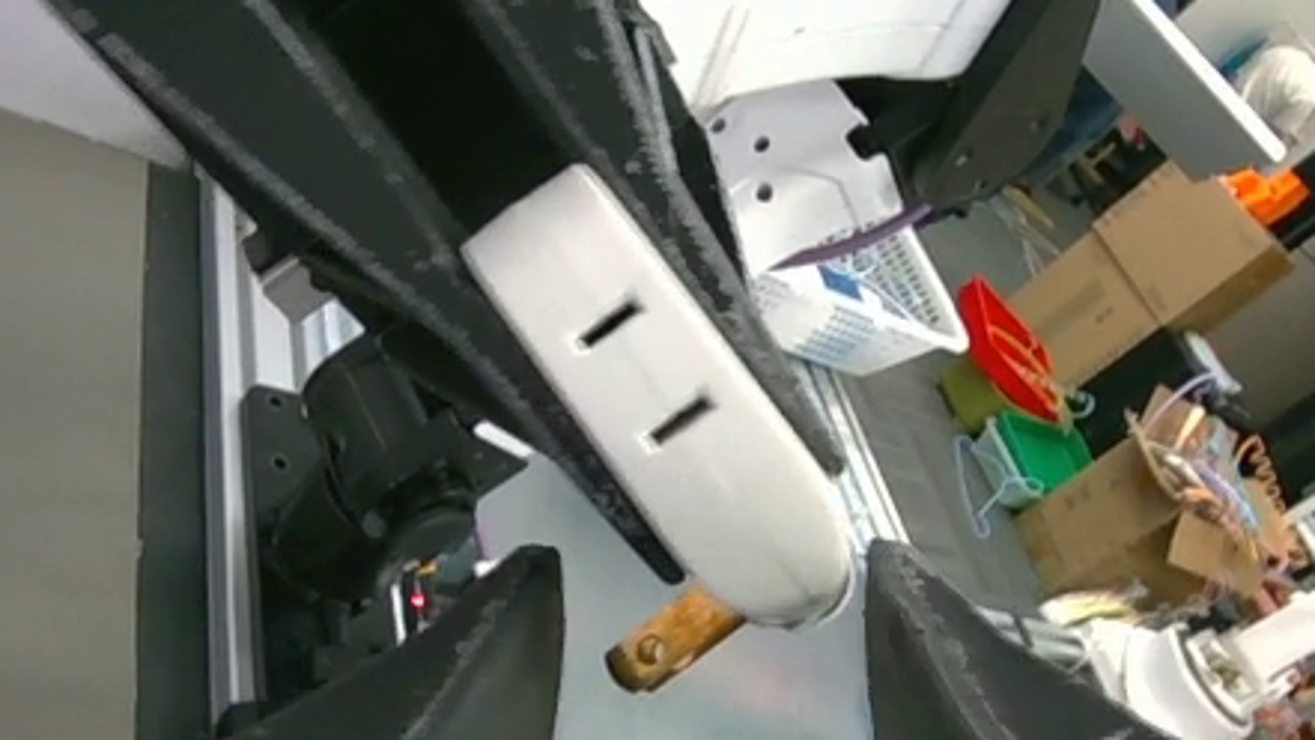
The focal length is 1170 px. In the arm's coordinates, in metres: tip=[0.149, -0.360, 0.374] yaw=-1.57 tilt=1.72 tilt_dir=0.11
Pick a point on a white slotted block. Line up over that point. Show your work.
White slotted block: pixel (627, 371)
Spot straight below the gripper: (708, 566)
Offset right in the picture ~ -0.029 m
Offset up in the picture ~ -0.009 m (measured parallel to the ground, though from here the point appears above the landing spot)
Picture right, in the arm's axes = (cos(yaw), sin(yaw)) = (cos(-1.57), sin(-1.57)) = (0.001, -1.000)
Picture up, in the arm's axes = (-sin(yaw), cos(yaw)) = (1.000, 0.001)
Move = offset right * picture right + offset up * picture up = -0.029 * (0.001, -1.000) + (-0.009) * (1.000, 0.001) = (-0.009, 0.029) m
New position = tip + move = (0.149, -0.360) + (-0.009, 0.029) = (0.140, -0.331) m
Distance to move = sqrt((-0.009)**2 + 0.029**2) = 0.030 m
Already lined up (within 0.02 m)? 0.030 >= 0.02, so no
